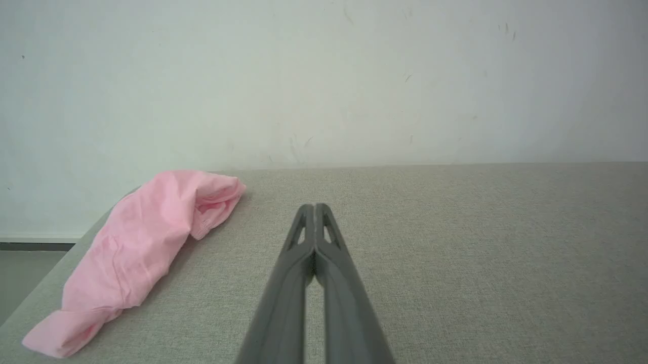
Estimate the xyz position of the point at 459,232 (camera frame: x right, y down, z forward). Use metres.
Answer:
(0.157, 0.064, 0.283)

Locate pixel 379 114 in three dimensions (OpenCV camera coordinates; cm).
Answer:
(12.1, -13.0, 52.3)

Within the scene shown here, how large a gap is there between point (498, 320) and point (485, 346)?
0.026m

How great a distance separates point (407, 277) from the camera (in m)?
0.236

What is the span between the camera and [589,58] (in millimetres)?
439

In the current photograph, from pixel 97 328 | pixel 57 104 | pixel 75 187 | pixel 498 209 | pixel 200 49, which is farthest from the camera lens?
pixel 75 187

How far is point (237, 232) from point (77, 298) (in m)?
0.155

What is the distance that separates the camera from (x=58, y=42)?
0.450 metres

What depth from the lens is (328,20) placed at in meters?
0.427

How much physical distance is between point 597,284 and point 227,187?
1.327 ft

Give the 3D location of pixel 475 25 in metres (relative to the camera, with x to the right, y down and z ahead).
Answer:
(0.266, -0.263, 0.421)

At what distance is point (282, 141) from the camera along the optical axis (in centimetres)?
56.8

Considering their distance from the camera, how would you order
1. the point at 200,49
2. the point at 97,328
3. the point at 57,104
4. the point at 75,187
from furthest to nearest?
the point at 75,187, the point at 57,104, the point at 200,49, the point at 97,328

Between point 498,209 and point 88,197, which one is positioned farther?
point 88,197

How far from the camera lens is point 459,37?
43.3cm

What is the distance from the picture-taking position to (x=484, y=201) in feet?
1.082

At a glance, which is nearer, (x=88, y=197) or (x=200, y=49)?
(x=200, y=49)

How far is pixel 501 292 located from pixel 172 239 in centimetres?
32.3

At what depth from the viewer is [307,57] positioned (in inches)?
18.23

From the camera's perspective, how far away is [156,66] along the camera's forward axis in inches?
18.80

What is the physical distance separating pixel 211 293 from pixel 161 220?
99 millimetres

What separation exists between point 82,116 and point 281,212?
1.839 feet
